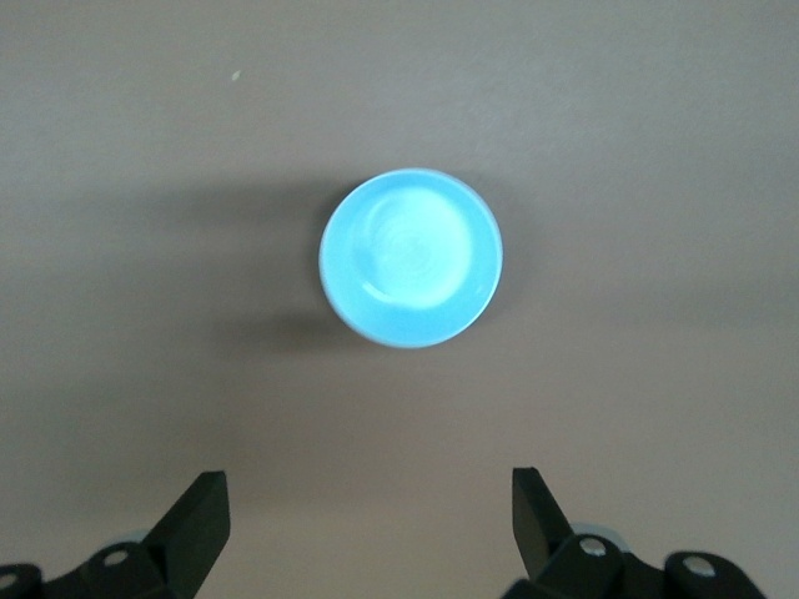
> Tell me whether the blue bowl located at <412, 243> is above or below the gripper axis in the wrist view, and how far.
You need 79 mm up.
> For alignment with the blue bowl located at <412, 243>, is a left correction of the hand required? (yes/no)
no
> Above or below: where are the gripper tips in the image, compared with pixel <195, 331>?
In the image, the gripper tips are below pixel <195, 331>.
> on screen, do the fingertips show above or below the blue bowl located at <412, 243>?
The fingertips appear below the blue bowl located at <412, 243> in the shot.
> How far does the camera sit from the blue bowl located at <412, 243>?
Around 355 mm.
